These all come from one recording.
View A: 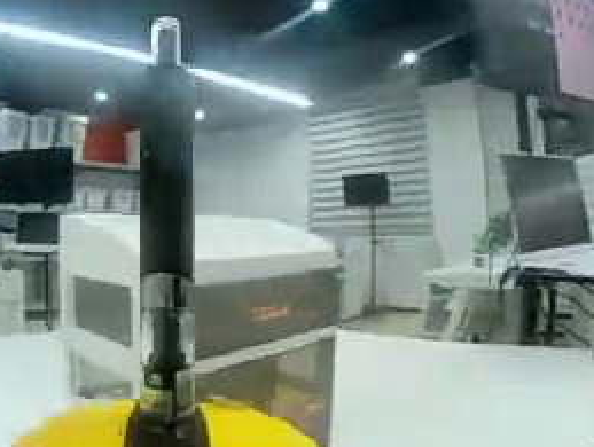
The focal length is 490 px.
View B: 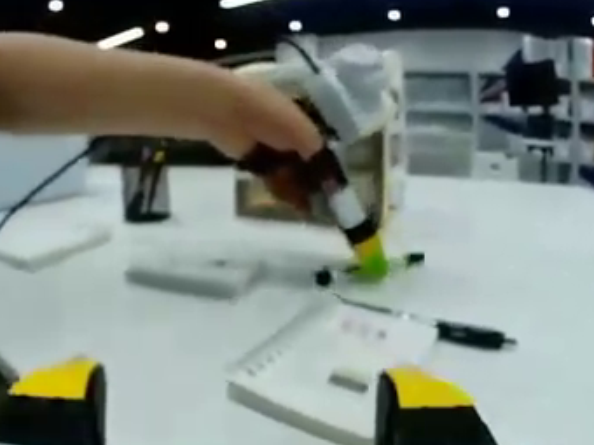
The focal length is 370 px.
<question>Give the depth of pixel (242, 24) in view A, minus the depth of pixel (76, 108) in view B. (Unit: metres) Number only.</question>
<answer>3.65</answer>
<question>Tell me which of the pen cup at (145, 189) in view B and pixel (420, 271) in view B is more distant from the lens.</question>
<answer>pen cup at (145, 189) in view B</answer>
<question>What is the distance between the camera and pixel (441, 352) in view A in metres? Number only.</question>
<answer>0.90</answer>
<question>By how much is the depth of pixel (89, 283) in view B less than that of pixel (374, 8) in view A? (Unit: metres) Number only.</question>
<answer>3.46</answer>
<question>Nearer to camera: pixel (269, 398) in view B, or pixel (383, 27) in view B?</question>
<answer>pixel (269, 398) in view B</answer>
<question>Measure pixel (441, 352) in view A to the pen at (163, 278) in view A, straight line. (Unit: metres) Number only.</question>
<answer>0.89</answer>
